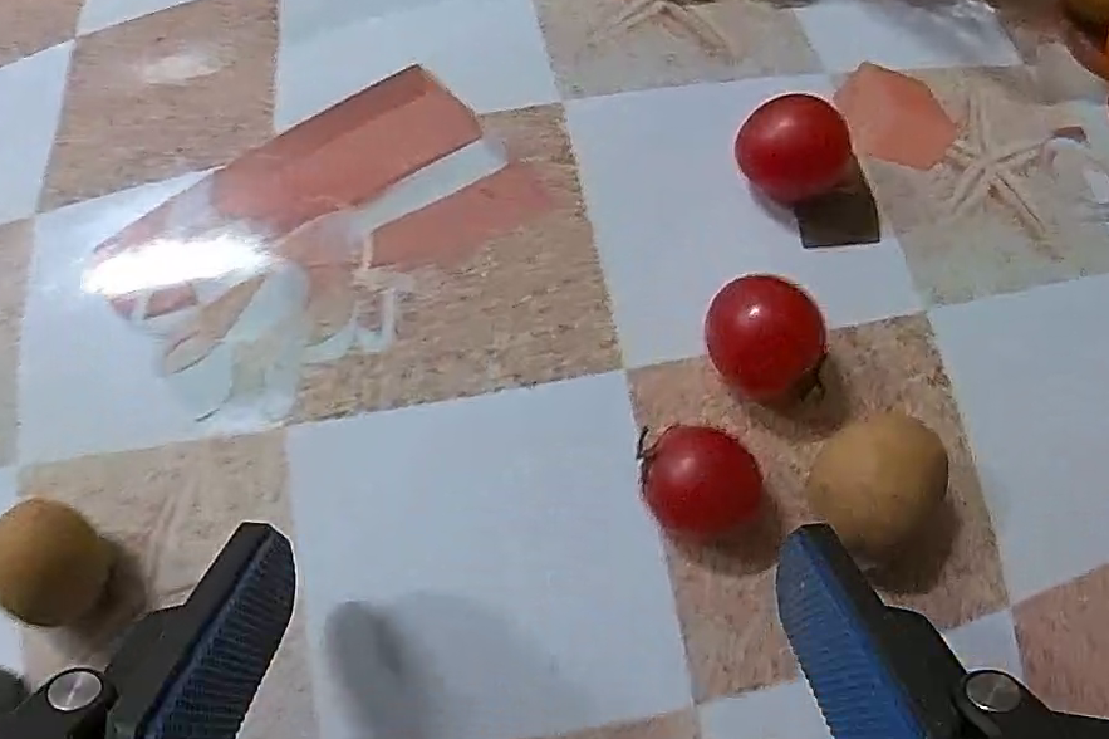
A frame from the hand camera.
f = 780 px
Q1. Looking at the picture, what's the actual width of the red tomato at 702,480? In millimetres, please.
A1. 20 millimetres.

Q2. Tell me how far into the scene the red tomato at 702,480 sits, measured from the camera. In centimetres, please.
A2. 12.3 centimetres.

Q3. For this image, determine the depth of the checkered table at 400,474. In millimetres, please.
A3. 140 millimetres.

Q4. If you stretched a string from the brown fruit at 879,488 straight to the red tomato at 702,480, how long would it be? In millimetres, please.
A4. 30 millimetres.

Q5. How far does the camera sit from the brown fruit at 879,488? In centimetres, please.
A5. 11.5 centimetres.

